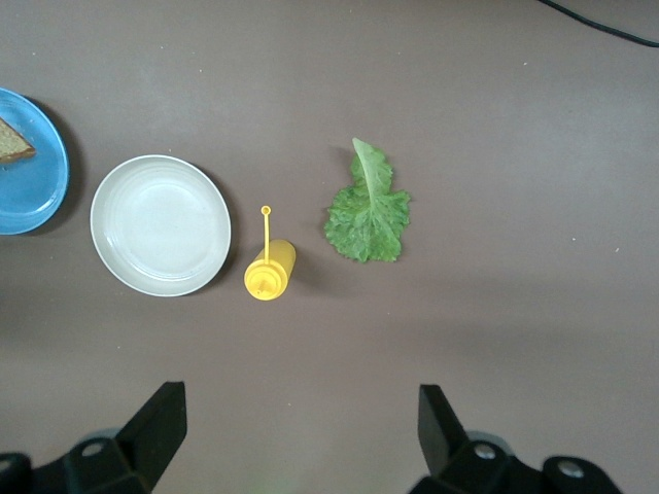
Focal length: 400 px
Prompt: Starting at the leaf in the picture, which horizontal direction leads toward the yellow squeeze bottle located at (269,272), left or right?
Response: left

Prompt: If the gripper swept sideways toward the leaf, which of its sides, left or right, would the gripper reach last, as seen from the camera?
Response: right

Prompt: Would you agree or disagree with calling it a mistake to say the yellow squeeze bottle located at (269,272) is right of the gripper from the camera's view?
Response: agree

